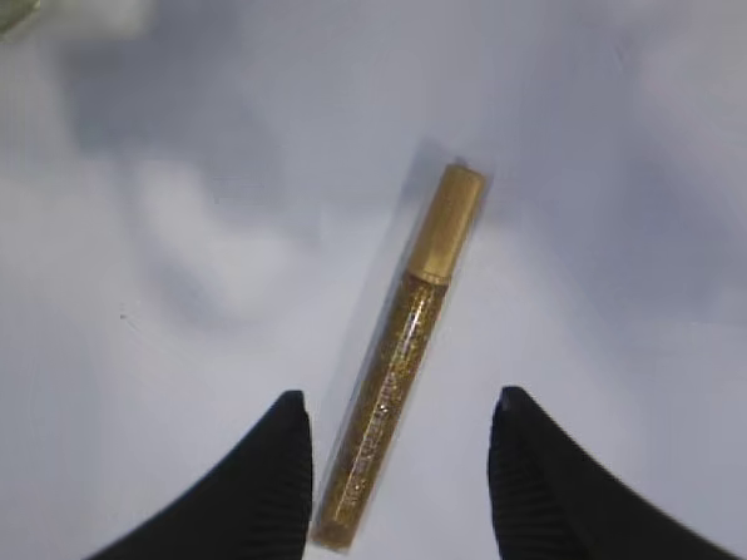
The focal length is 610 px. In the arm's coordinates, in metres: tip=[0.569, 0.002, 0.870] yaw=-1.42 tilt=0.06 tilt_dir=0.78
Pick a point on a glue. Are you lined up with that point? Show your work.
Glue: at (399, 357)
Where the gripper would land: (400, 289)
Offset right in the image ≈ -0.001 m
Offset up in the image ≈ -0.020 m
Image right, in the arm's axes = (cos(yaw), sin(yaw)) = (cos(-1.42), sin(-1.42)) = (0.150, -0.989)
Image up, in the arm's axes = (-sin(yaw), cos(yaw)) = (0.989, 0.150)
Move = offset right × image right + offset up × image up = -0.001 × (0.150, -0.989) + (-0.020) × (0.989, 0.150) = (-0.020, -0.002) m
Goal = tip + move = (0.569, 0.002) + (-0.020, -0.002) = (0.549, 0.000) m
Length of the move = √((-0.020)² + (-0.002)²) = 0.02010 m
Lined up (within 0.02 m)? 0.02010 ≥ 0.02, so no
